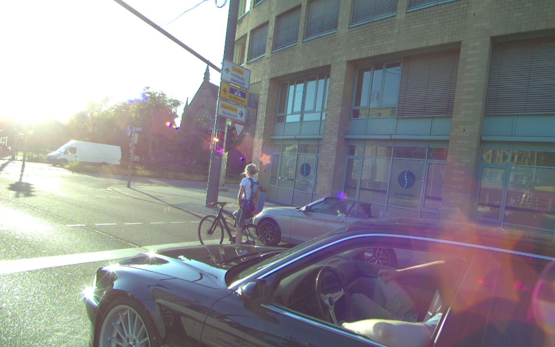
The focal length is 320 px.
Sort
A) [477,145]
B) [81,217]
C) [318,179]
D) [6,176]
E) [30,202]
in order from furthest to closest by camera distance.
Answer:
[6,176] > [318,179] > [477,145] > [30,202] > [81,217]

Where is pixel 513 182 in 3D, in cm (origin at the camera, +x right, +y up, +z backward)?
(795, -29, -1047)

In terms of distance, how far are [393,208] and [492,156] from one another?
4401 millimetres

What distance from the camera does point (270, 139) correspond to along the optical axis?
18.7 meters

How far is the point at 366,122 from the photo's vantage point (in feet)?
46.5

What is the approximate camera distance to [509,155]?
1192 cm

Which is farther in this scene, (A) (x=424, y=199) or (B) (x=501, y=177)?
(A) (x=424, y=199)

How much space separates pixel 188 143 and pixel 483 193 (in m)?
50.2

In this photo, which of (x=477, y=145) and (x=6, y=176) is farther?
(x=6, y=176)

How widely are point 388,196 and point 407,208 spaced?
35.5 inches

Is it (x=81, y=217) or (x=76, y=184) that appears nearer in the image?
(x=81, y=217)

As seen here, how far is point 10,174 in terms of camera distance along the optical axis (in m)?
17.3

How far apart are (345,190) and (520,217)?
6.65 metres

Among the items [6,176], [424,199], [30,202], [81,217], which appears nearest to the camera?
[81,217]

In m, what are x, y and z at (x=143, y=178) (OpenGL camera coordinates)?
(-12.12, -0.48, -29.26)

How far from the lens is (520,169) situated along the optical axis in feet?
34.0

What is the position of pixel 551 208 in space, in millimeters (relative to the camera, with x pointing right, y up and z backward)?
(8699, -1070, -9794)

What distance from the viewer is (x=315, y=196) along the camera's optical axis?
15.9 metres

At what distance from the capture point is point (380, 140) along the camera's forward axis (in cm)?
1361

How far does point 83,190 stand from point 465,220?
15.9 metres

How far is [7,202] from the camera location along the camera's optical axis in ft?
29.2

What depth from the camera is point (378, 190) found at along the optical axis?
13.5 meters

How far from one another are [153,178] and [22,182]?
55.4 feet
